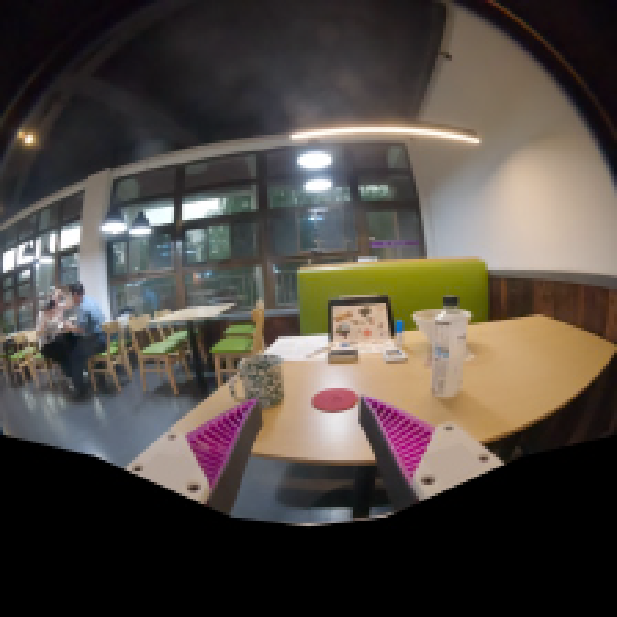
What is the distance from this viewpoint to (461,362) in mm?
379

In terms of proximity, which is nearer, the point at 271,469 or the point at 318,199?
the point at 271,469

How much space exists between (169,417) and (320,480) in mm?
1339

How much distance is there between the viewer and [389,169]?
3.035 m

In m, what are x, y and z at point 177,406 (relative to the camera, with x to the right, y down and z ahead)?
(-1.178, 0.882, 1.772)

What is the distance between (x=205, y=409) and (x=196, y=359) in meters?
2.059

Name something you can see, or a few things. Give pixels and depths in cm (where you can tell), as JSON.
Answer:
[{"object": "table", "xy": [524, 373]}, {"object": "clear cup", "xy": [422, 323]}, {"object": "pink coaster", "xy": [334, 400], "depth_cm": 44.6}]

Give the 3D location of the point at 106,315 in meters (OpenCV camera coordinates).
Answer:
(-3.305, 0.134, 2.812)

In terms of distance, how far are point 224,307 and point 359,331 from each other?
7.121 feet

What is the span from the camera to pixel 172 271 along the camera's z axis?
3.220 meters

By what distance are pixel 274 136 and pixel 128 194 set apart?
2.697 meters

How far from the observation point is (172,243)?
3.161m

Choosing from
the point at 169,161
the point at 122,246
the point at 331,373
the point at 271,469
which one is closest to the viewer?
the point at 331,373

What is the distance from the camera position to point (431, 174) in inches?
95.05

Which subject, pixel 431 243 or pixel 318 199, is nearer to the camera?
pixel 431 243

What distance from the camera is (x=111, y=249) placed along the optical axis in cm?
296.3

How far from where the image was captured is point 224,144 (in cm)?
280.7

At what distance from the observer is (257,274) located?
339.2 cm
